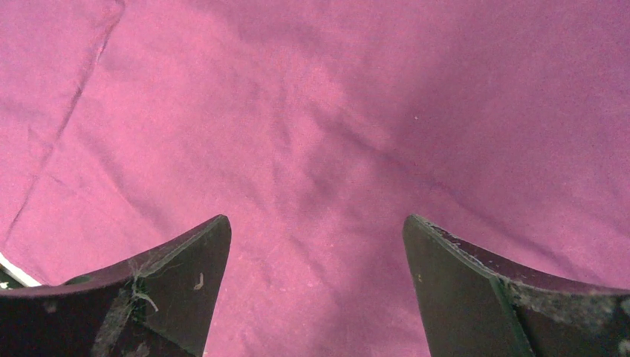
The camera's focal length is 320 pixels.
remaining fingertip advance to the cloth located at <316, 118>: 13 centimeters
